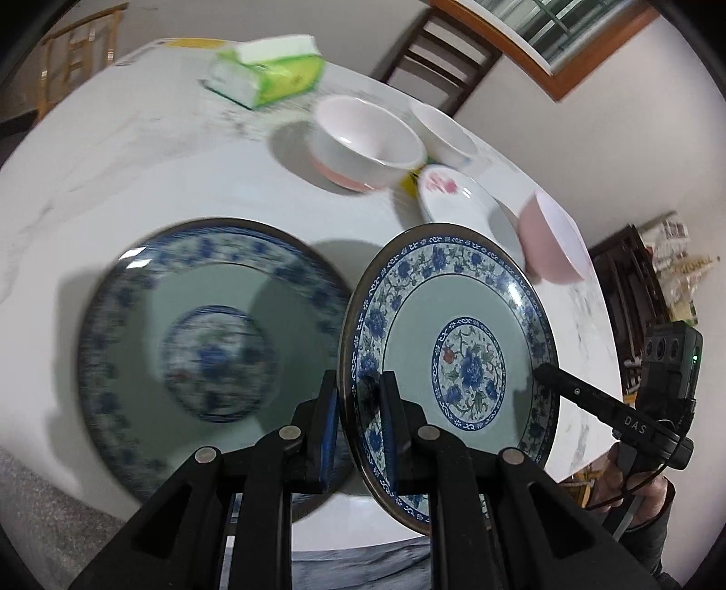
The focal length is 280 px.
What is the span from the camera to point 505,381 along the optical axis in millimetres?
181

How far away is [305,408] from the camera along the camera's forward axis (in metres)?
0.094

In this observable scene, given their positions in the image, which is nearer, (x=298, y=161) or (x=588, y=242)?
(x=298, y=161)

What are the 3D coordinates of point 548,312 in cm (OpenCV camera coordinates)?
(28.7, 0.6, 36.0)

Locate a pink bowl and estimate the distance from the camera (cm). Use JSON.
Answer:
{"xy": [554, 241], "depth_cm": 28.1}

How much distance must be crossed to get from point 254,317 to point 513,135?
1433 millimetres

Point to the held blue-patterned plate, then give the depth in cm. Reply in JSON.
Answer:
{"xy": [454, 359], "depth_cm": 16.5}

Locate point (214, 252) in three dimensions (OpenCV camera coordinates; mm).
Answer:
(-99, -37, 166)

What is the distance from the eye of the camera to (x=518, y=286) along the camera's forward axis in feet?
0.658

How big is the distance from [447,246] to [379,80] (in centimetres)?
108.0

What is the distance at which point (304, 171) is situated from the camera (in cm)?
24.7

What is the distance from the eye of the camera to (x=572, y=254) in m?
0.361

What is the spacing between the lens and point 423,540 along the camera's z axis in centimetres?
16.5

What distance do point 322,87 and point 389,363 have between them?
432mm

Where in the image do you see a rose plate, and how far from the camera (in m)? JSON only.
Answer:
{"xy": [458, 200], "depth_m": 0.337}

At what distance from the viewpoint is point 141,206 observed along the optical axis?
163 mm

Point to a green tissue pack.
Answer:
(268, 73)

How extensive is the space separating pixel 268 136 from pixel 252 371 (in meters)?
0.241

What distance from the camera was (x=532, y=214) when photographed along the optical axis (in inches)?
12.12

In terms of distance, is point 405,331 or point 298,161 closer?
point 405,331

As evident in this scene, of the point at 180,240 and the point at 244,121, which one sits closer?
the point at 180,240

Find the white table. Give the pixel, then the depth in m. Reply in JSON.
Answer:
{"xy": [191, 191], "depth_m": 0.187}
